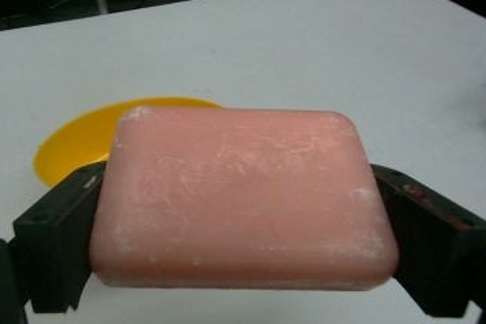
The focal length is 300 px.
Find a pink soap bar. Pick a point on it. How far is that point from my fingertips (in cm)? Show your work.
Where the fingertips would meet: pixel (229, 180), depth ~ 11.4 cm
Pink soap bar: pixel (241, 206), depth ~ 7.3 cm
Ahead = object depth - fingertip depth = 7.3 - 11.4 = -4.1 cm
Right of the fingertips ~ 0.0 cm
Down from the fingertips ~ 0.4 cm
Distance = sqrt(ahead**2 + right**2 + down**2) = sqrt((-4.1)**2 + 0.0**2 + 0.4**2) = 4.1 cm
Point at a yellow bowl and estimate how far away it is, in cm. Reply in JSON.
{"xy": [76, 146], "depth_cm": 19.0}
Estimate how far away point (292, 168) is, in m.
0.079
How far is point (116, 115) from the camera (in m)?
0.198
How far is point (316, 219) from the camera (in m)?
0.072
